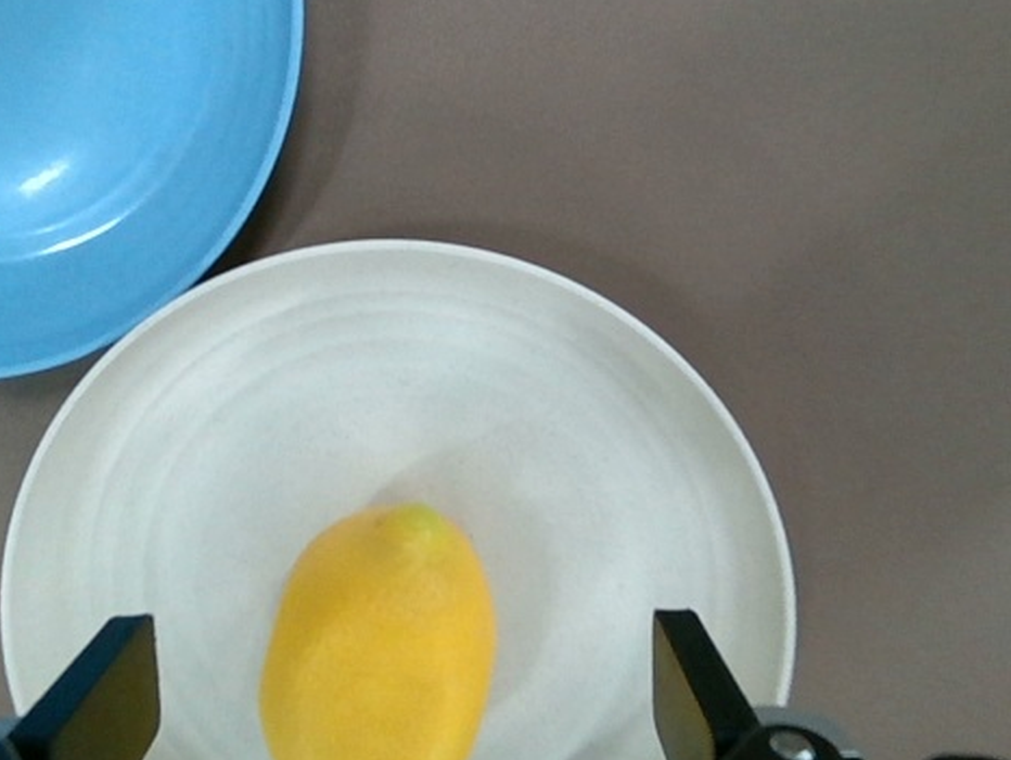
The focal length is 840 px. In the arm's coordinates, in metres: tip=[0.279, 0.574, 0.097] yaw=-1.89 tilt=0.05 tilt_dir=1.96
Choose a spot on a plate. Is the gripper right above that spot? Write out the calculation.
Plate: at (328, 381)
Spot straight below the gripper: (434, 474)
Error right in the picture ≈ -0.031 m
Error up in the picture ≈ 0.029 m
Picture right, in the arm's axes = (cos(yaw), sin(yaw)) = (cos(-1.89), sin(-1.89)) = (-0.314, -0.949)
Picture up, in the arm's axes = (-sin(yaw), cos(yaw)) = (0.949, -0.314)
Move = error right × picture right + error up × picture up = -0.031 × (-0.314, -0.949) + 0.029 × (0.949, -0.314) = (0.037, 0.020) m
Goal = tip + move = (0.279, 0.574) + (0.037, 0.020) = (0.316, 0.594) m
Length of the move = √(0.037² + 0.020²) = 0.042 m
Lined up (within 0.02 m)? 0.042 ≥ 0.02, so no
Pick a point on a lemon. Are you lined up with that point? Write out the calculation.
Lemon: at (380, 652)
Spot straight below the gripper: (434, 474)
Error right in the picture ≈ -0.011 m
Error up in the picture ≈ -0.031 m
Picture right, in the arm's axes = (cos(yaw), sin(yaw)) = (cos(-1.89), sin(-1.89)) = (-0.314, -0.949)
Picture up, in the arm's axes = (-sin(yaw), cos(yaw)) = (0.949, -0.314)
Move = error right × picture right + error up × picture up = -0.011 × (-0.314, -0.949) + (-0.031) × (0.949, -0.314) = (-0.026, 0.020) m
Goal = tip + move = (0.279, 0.574) + (-0.026, 0.020) = (0.253, 0.594) m
Length of the move = √((-0.026)² + 0.020²) = 0.033 m
Lined up (within 0.02 m)? 0.033 ≥ 0.02, so no
